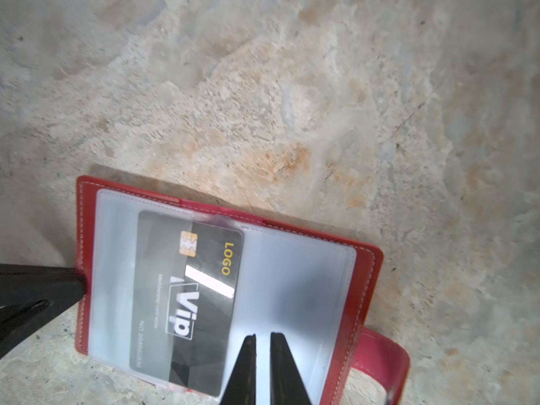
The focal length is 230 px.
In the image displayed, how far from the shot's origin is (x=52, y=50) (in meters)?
0.12

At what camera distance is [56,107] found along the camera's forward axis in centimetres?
12.5

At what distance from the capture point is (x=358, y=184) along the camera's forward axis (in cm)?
11.0

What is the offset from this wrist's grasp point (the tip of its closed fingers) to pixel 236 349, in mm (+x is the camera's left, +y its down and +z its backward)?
(13, 14, -22)

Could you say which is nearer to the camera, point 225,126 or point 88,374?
point 225,126

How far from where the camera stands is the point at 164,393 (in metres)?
0.13

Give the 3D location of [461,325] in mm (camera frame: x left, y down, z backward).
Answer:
(-93, 56, -109)

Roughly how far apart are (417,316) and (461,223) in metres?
0.05

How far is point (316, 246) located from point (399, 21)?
0.321ft

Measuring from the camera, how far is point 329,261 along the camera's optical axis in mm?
110

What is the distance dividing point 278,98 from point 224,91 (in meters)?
0.03

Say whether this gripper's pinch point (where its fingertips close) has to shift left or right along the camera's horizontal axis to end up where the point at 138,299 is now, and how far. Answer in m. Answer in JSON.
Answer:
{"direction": "left", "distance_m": 0.067}

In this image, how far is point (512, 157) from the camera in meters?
0.10

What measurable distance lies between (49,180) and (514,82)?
9.15 inches

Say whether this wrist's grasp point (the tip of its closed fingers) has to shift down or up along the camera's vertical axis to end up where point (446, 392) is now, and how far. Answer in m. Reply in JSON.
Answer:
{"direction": "down", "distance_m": 0.034}

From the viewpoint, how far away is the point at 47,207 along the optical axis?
0.429ft

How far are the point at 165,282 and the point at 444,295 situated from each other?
5.47 inches

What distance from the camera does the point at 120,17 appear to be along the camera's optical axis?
118 millimetres

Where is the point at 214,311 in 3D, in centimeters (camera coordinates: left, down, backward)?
(2.8, 5.3, -11.3)

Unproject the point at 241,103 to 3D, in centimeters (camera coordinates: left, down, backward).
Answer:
(1.4, -4.4, -11.4)

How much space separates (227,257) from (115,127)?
0.09 metres

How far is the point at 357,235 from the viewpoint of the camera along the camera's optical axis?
112 millimetres

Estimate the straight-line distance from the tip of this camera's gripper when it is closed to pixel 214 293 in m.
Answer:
0.04
